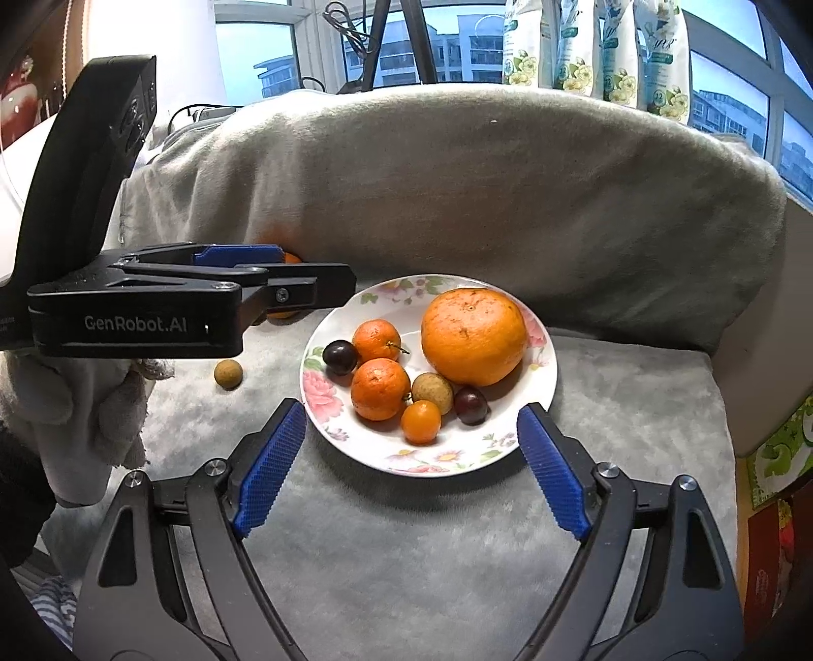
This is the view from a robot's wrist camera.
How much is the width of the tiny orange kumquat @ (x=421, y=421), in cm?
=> 2.4 cm
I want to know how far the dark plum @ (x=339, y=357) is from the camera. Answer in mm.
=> 210 mm
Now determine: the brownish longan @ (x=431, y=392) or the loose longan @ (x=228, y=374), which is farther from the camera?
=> The loose longan
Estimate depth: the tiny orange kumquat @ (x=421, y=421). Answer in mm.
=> 174 mm
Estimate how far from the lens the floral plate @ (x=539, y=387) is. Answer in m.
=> 0.187 m
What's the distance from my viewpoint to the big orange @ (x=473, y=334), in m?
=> 0.184 m
